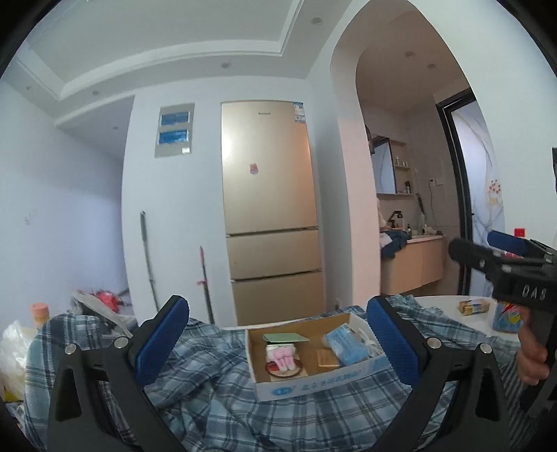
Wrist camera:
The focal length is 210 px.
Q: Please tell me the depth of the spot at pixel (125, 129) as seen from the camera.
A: 2.05 m
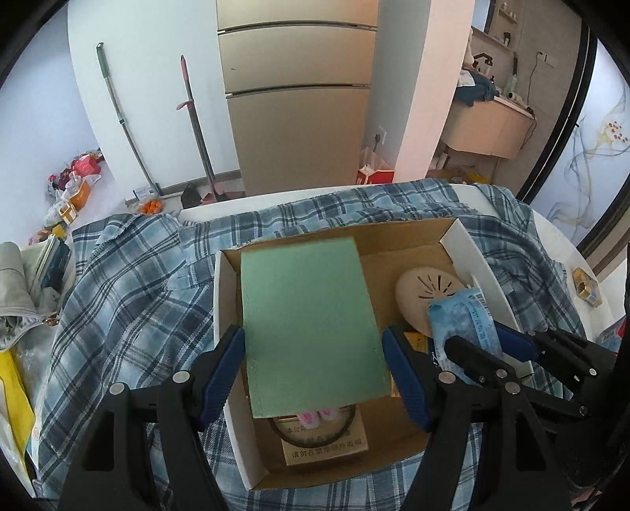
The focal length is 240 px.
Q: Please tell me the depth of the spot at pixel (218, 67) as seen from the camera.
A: 0.84 m
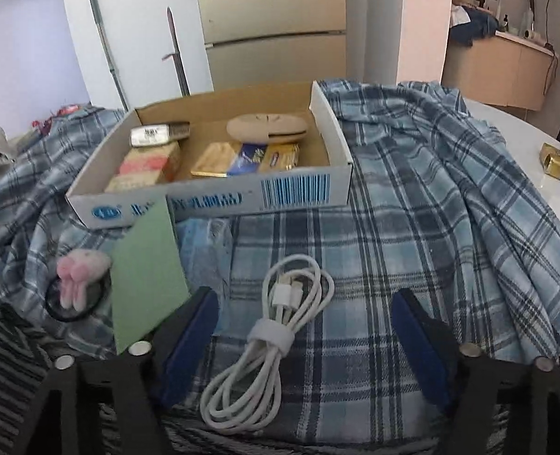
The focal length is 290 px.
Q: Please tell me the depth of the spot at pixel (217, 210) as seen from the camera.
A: 0.22 m
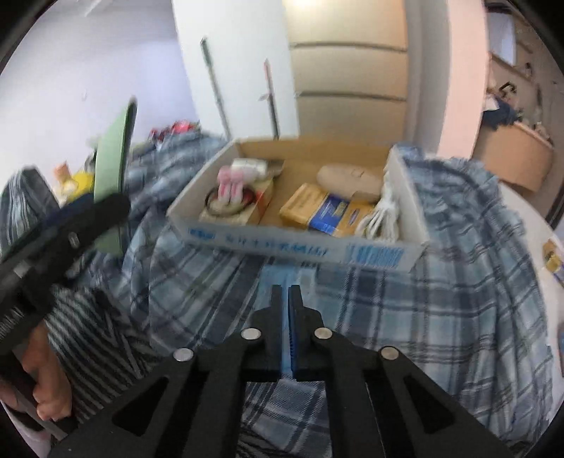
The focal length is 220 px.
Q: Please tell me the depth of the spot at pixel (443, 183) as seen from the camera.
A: 0.23 m
